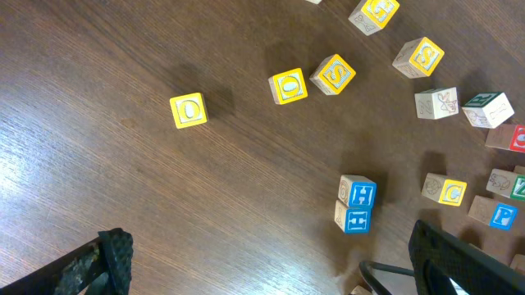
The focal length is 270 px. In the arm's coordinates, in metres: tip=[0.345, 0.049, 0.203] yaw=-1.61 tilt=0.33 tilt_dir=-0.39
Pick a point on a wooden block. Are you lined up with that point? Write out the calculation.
Wooden block: at (487, 109)
Where the gripper would land: (239, 150)
Gap right in the picture ≈ 0.281 m
Gap up in the picture ≈ 0.051 m
Picture right, in the arm's axes = (cos(yaw), sin(yaw)) = (cos(-1.61), sin(-1.61)) = (-0.039, -0.999)
Picture up, in the arm's axes = (-sin(yaw), cos(yaw)) = (0.999, -0.039)
Move = gap right × picture right + gap up × picture up = 0.281 × (-0.039, -0.999) + 0.051 × (0.999, -0.039) = (0.040, -0.283) m
New position = tip + move = (0.345, 0.049) + (0.040, -0.283) = (0.385, -0.234) m
Length of the move = √(0.040² + (-0.283)²) = 0.286 m
Lined up (within 0.02 m)? 0.286 ≥ 0.02, so no
